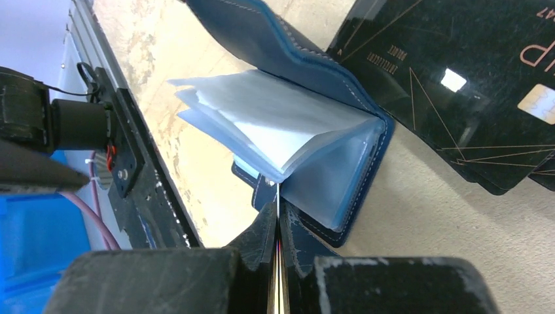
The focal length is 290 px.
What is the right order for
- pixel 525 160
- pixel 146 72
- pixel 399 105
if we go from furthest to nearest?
pixel 146 72, pixel 399 105, pixel 525 160

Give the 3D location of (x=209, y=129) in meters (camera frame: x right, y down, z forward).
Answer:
(-0.035, -0.015, 0.135)

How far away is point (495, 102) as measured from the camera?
0.311ft

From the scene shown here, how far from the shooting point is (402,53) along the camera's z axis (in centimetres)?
11.4

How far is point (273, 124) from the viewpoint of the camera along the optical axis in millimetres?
118

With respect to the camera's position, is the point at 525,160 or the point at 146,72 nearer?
the point at 525,160

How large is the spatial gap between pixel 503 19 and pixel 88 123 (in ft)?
1.312

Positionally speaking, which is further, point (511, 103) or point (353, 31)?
point (353, 31)

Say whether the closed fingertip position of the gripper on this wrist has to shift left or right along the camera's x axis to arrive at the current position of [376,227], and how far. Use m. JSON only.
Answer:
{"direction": "right", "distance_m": 0.052}

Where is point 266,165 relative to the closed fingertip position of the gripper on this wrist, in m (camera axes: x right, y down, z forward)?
(-0.005, -0.024, -0.035)

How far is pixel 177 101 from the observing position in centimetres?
28.6

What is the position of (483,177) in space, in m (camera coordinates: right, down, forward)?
(0.071, 0.006, 0.099)

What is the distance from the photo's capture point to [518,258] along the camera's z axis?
0.114 meters

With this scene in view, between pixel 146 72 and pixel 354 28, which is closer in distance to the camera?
pixel 354 28

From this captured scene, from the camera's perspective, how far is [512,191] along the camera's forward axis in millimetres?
114

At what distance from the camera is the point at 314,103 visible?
0.137 m

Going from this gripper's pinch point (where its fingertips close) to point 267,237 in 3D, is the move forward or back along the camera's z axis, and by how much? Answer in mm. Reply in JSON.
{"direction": "back", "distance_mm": 55}

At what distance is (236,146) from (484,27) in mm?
101

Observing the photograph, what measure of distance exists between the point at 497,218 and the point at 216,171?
0.641ft

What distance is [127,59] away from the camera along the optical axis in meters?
0.368

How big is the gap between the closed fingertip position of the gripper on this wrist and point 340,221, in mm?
35

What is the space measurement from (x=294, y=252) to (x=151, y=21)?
33.9 centimetres

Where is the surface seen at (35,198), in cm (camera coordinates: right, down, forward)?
(-40.8, 6.2, 46.4)

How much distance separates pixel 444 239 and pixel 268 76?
0.403 feet

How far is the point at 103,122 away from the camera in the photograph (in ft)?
1.173

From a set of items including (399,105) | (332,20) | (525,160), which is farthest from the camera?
(332,20)

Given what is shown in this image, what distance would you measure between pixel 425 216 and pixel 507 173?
4.8 cm
